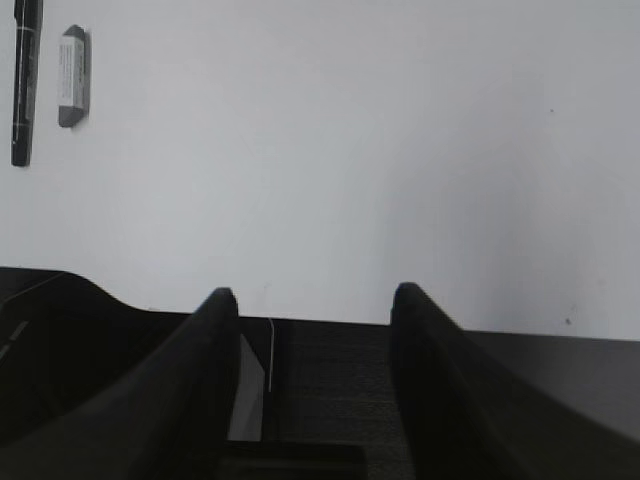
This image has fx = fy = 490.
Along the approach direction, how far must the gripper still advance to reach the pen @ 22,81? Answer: 23.2 cm.
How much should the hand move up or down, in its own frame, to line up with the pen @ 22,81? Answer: 2.4 cm up.
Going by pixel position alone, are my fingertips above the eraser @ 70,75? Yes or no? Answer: No.
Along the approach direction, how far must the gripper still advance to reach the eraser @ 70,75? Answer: 22.6 cm.
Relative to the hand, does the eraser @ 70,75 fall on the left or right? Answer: Left.
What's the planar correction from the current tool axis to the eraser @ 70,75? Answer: 15.1 cm left and 2.8 cm up.
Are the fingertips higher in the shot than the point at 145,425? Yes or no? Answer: Yes.
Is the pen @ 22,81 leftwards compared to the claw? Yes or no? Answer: Yes.
